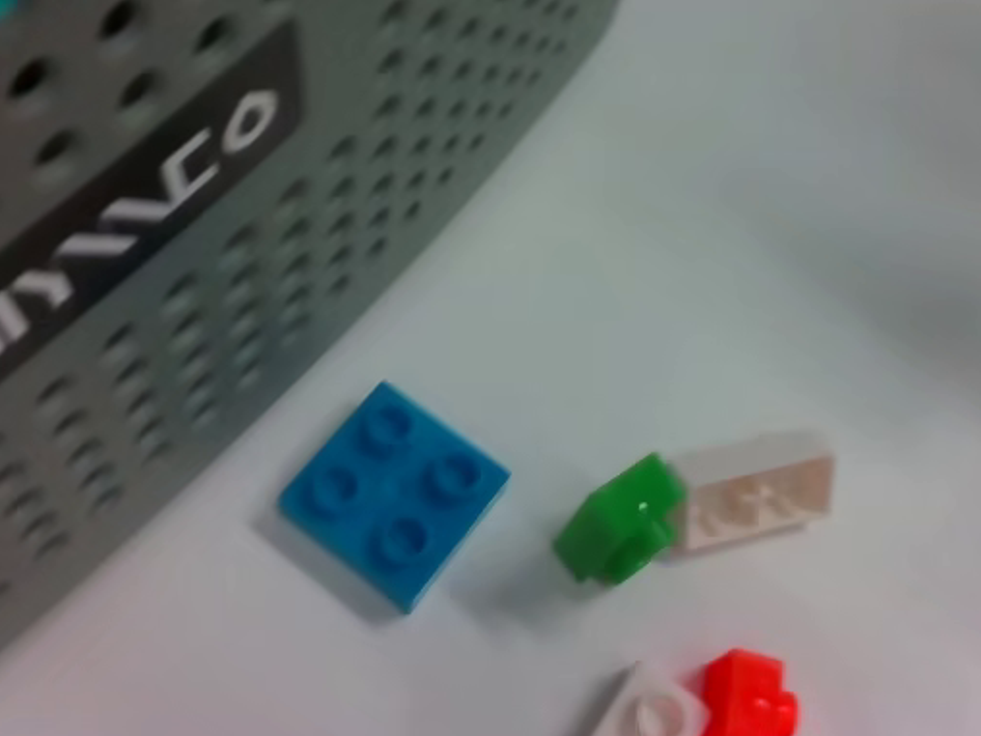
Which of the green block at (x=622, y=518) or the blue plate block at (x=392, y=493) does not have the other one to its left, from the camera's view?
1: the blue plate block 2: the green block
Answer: 1
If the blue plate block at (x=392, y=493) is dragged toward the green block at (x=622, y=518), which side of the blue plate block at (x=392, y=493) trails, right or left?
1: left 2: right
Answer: 1
